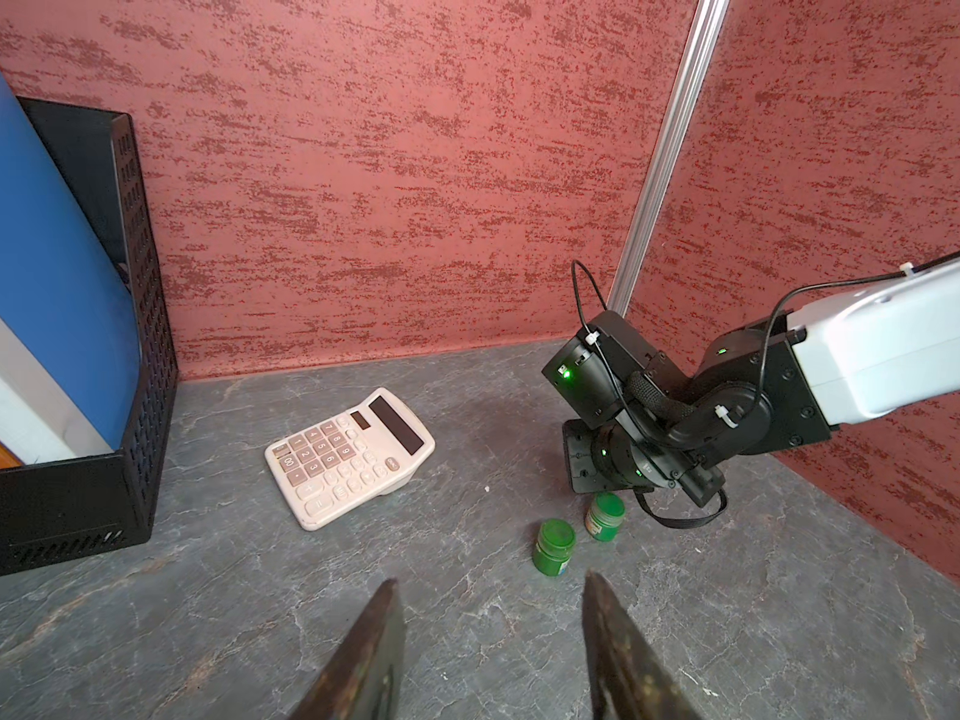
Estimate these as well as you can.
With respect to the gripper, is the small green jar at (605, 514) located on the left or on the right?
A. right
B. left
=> A
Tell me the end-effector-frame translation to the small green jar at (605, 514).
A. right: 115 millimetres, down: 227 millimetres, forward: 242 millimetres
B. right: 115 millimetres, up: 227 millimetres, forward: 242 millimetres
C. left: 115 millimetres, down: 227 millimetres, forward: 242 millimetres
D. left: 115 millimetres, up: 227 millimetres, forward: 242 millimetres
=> A
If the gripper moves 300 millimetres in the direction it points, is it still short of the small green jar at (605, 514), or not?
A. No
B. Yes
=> A
